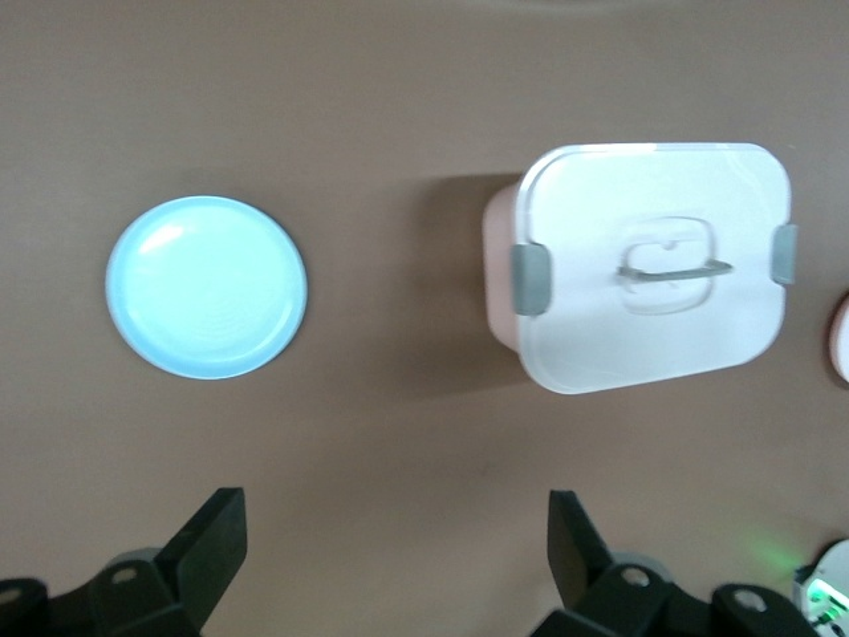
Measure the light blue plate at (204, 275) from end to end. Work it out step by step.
True span ≈ 18.4 cm
Endpoints: (206, 197), (206, 378)
Span in pixels = 378 − 197 = 181 px
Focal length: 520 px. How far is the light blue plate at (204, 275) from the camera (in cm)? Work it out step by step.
Depth = focal length × true span / span in pixels = 520 × 18.4 / 181 = 52.9 cm
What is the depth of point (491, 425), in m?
0.656
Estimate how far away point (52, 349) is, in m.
0.497
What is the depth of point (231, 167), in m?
0.520
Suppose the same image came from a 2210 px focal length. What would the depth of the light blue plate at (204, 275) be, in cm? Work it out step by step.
Depth = focal length × true span / span in pixels = 2210 × 18.4 / 181 = 224.7 cm
